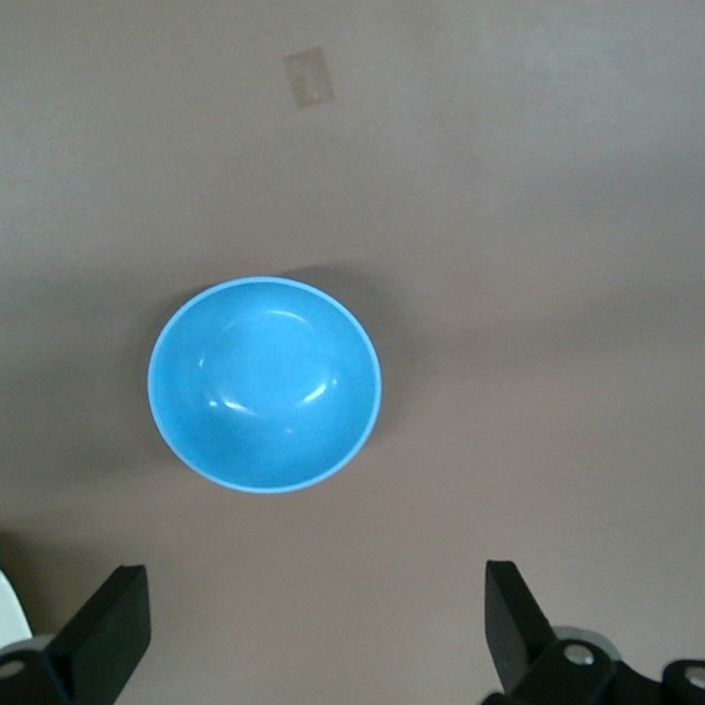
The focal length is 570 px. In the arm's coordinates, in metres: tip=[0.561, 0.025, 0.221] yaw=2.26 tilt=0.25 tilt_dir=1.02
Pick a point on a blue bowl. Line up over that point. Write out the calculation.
Blue bowl: at (265, 370)
Spot straight below the gripper: (311, 349)
Error right in the picture ≈ -0.031 m
Error up in the picture ≈ -0.014 m
Picture right, in the arm's axes = (cos(yaw), sin(yaw)) = (cos(2.26), sin(2.26)) = (-0.636, 0.772)
Picture up, in the arm's axes = (-sin(yaw), cos(yaw)) = (-0.772, -0.636)
Move = error right × picture right + error up × picture up = -0.031 × (-0.636, 0.772) + (-0.014) × (-0.772, -0.636) = (0.031, -0.015) m
New position = tip + move = (0.561, 0.025) + (0.031, -0.015) = (0.592, 0.010) m
Length of the move = √(0.031² + (-0.015)²) = 0.034 m
Already lined up (within 0.02 m)? 0.034 ≥ 0.02, so no
